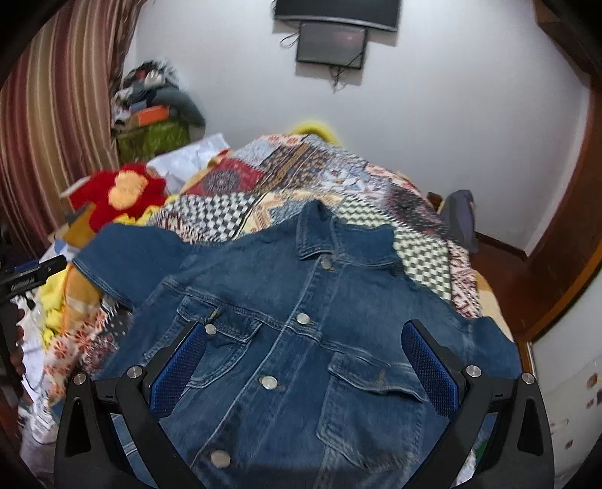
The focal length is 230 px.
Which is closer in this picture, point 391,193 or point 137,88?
point 391,193

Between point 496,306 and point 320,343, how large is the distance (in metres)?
0.381

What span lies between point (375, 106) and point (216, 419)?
1.613 metres

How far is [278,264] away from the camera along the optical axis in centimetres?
37.2

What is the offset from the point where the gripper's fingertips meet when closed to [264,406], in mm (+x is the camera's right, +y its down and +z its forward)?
(-40, 115, 64)

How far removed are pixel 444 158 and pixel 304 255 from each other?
4.901ft

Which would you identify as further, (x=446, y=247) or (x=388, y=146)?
(x=388, y=146)

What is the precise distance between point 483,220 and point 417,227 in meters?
1.550

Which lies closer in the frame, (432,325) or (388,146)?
(432,325)

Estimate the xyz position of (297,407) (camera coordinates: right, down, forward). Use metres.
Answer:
(-0.006, 0.157, 0.201)

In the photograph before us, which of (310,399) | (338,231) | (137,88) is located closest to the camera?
(310,399)

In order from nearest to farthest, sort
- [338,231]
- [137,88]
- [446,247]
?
[338,231] < [446,247] < [137,88]

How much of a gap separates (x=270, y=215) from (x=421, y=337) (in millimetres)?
428

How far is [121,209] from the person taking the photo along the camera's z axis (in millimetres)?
511

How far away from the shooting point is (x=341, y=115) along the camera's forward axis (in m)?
1.308

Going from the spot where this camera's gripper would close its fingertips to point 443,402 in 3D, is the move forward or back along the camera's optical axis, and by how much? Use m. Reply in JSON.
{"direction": "back", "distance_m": 0.068}

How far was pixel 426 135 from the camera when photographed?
4.031 ft

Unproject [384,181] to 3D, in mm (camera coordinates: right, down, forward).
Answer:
(269, -244, 706)

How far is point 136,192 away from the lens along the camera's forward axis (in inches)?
22.08

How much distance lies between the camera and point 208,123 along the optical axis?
59.67 inches

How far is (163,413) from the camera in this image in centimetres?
5.7

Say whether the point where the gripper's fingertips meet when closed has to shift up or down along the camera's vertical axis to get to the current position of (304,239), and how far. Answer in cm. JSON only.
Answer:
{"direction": "up", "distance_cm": 6.1}

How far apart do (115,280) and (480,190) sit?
203.6 centimetres

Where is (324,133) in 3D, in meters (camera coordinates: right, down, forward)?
(0.141, -0.810, 1.390)

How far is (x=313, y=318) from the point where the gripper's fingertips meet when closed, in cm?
18.7

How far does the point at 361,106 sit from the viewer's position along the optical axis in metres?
1.233

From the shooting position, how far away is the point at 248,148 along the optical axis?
0.713 metres
